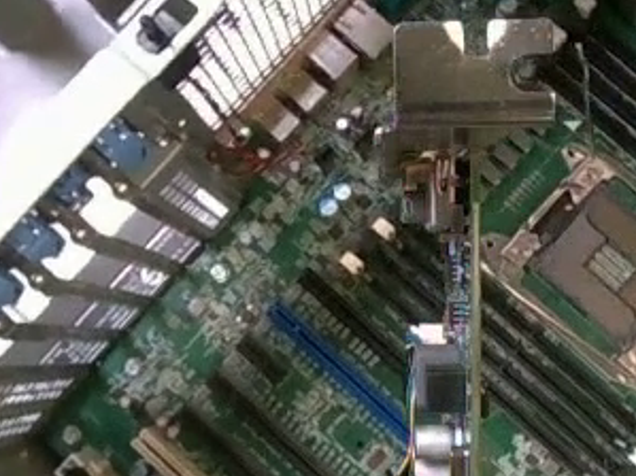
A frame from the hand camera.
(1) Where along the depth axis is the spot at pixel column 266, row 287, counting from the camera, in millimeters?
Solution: I'd estimate 384 millimeters.
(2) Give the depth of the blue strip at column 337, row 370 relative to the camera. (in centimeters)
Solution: 36.4 centimeters or so.
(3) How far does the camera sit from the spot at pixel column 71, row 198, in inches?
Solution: Somewhere near 11.0 inches.
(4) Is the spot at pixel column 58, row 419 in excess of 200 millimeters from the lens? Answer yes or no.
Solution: yes
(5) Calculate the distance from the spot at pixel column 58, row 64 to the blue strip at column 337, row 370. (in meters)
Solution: I get 0.208 meters.
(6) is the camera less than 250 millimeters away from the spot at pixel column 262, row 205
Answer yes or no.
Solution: no
